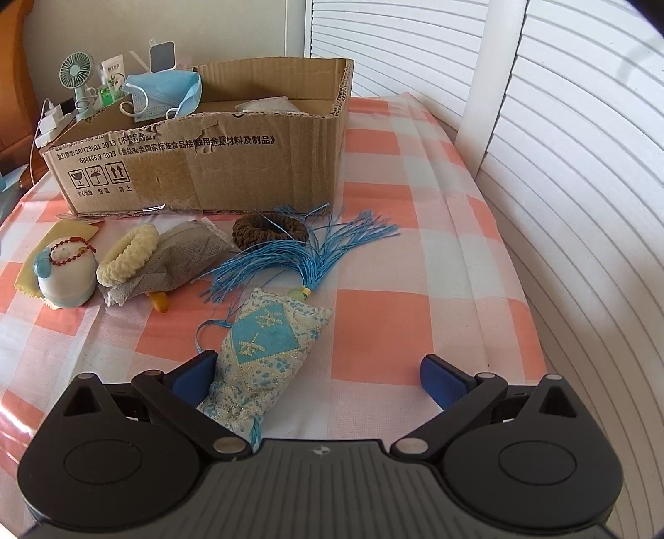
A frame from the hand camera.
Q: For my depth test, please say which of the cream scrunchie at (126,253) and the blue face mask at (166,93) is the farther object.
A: the blue face mask
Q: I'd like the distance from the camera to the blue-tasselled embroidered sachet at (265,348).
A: about 13.3 centimeters
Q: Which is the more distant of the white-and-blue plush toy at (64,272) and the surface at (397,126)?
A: the surface at (397,126)
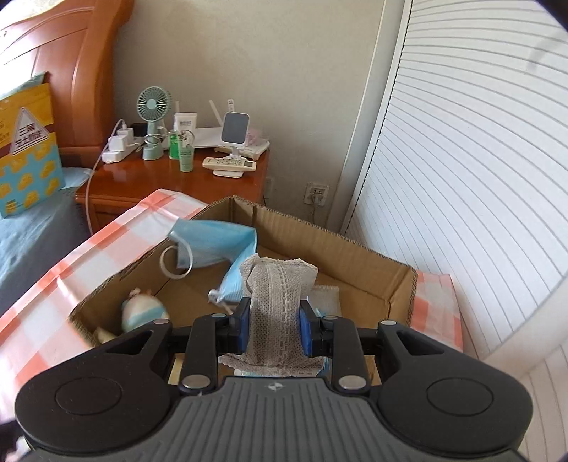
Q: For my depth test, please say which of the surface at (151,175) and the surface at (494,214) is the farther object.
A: the surface at (151,175)
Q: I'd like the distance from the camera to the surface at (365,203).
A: about 83.5 centimeters
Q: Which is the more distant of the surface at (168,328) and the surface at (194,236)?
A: the surface at (194,236)
